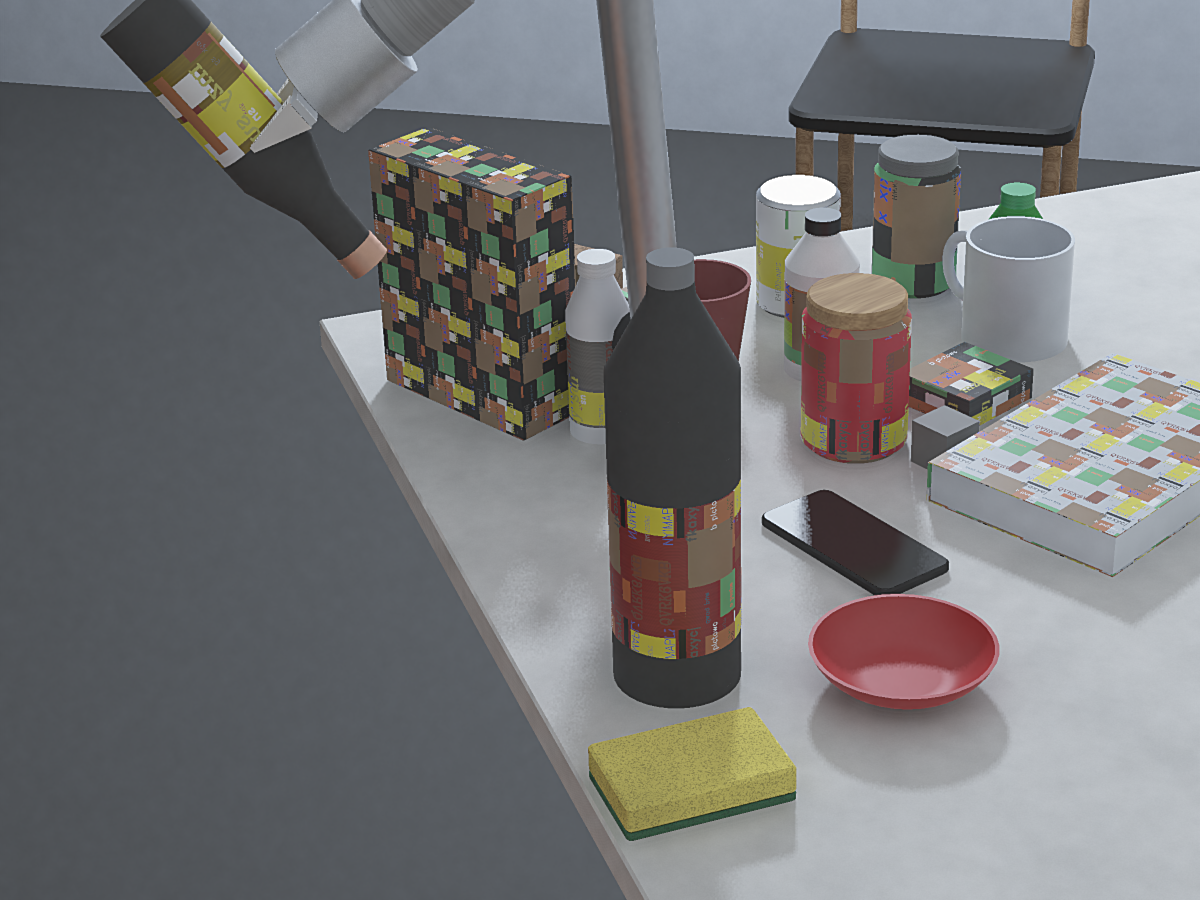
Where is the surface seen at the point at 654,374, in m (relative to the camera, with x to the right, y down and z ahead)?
(0.034, -0.047, 1.488)

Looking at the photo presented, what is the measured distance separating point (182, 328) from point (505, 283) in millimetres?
2343

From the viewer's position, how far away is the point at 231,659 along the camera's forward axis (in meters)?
3.211

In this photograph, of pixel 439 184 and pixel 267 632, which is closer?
pixel 439 184

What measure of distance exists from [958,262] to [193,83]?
2.965ft

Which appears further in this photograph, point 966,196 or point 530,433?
point 966,196

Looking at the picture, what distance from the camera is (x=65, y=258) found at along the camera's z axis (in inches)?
173.38

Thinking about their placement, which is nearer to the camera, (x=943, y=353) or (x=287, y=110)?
(x=287, y=110)

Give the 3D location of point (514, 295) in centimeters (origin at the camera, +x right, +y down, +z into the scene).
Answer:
(-6.7, -12.1, 187.3)

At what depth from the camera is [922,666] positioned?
162.6 cm

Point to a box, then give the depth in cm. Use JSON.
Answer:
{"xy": [970, 383], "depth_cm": 193.9}

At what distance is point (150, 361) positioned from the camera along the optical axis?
4015 millimetres

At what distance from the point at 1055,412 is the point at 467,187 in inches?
19.50

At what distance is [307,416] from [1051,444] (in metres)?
2.153

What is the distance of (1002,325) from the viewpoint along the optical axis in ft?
6.625

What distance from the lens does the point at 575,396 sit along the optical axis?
1916 mm

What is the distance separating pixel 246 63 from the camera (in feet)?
5.134

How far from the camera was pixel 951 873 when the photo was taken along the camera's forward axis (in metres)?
1.438

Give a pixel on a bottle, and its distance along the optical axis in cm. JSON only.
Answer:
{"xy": [591, 341], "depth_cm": 188.2}
